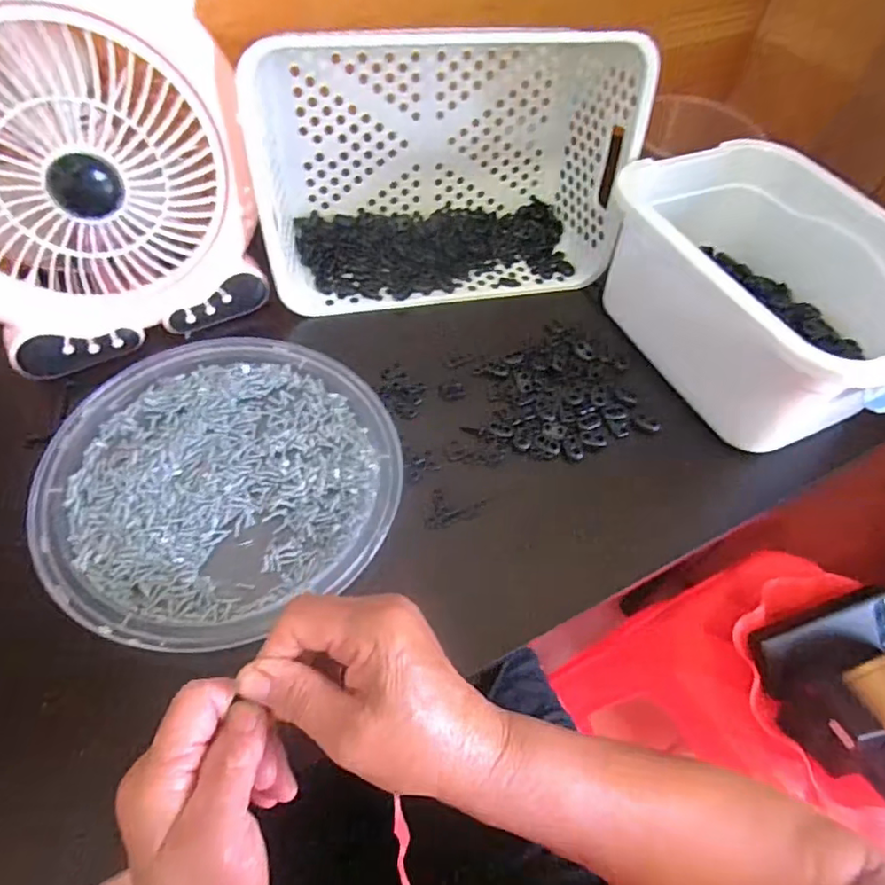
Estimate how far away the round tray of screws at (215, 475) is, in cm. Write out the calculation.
Opposite edges: (28, 494), (401, 494)
True size: about 26.8 cm
Size in the image = 401 - 28 = 373 px
Focal length: about 560 px
Depth = focal length * true size / size in the image = 560 * 26.8 / 373 = 40.2 cm
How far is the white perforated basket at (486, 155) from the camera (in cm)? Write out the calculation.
Opposite edges: (238, 110), (652, 110)
True size: about 36.8 cm
Size in the image = 652 - 238 = 414 px
Depth = focal length * true size / size in the image = 560 * 36.8 / 414 = 49.8 cm
